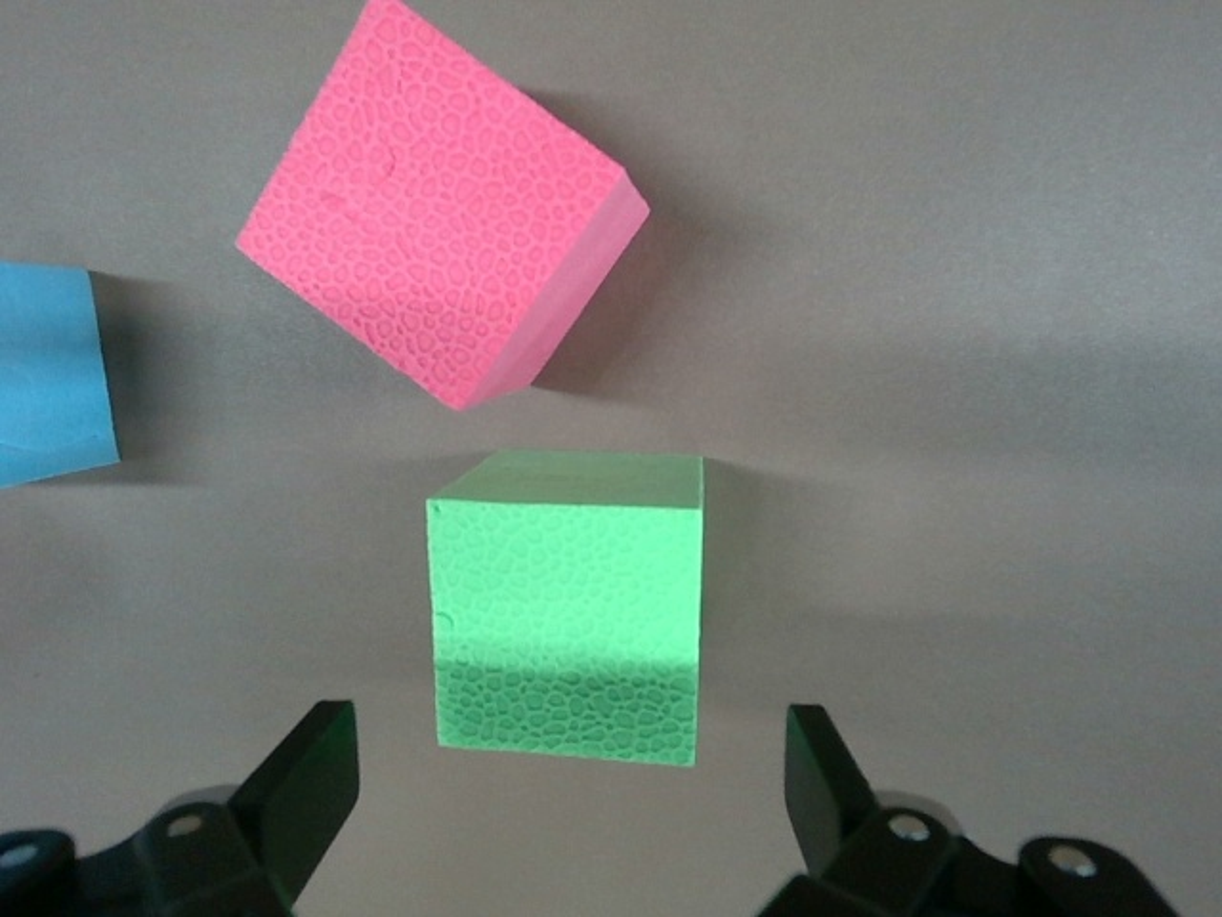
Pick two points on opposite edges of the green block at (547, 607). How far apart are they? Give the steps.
Physical span ≈ 5.9 cm
Endpoints: (431, 605), (700, 611)
Apparent span = √((700 - 431)² + (611 - 605)²) = 269 px
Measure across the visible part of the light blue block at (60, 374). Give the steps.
Physical span ≈ 6.2 cm
Endpoints: (60, 266), (60, 474)
Apparent span = 474 - 266 = 208 px
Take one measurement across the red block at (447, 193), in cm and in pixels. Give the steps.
Physical span ≈ 5.9 cm
Endpoints: (346, 329), (522, 94)
Apparent span = √((522 - 346)² + (329 - 94)²) = 294 px
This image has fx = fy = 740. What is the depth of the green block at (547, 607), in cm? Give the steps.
Depth = focal length · physical span / apparent span = 740 · 5.9 / 269 = 16.2 cm
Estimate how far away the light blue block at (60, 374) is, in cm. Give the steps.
Depth = focal length · physical span / apparent span = 740 · 6.2 / 208 = 22.1 cm
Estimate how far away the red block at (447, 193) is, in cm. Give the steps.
Depth = focal length · physical span / apparent span = 740 · 5.9 / 294 = 14.9 cm
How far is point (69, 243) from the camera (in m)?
0.22
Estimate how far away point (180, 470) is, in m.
0.23
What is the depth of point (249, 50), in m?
0.21
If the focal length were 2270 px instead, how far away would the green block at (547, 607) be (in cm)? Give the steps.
Depth = focal length · physical span / apparent span = 2270 · 5.9 / 269 = 49.8 cm
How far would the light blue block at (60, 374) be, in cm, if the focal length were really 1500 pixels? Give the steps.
Depth = focal length · physical span / apparent span = 1500 · 6.2 / 208 = 44.7 cm
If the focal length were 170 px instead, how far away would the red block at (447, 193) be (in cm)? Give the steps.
Depth = focal length · physical span / apparent span = 170 · 5.9 / 294 = 3.4 cm
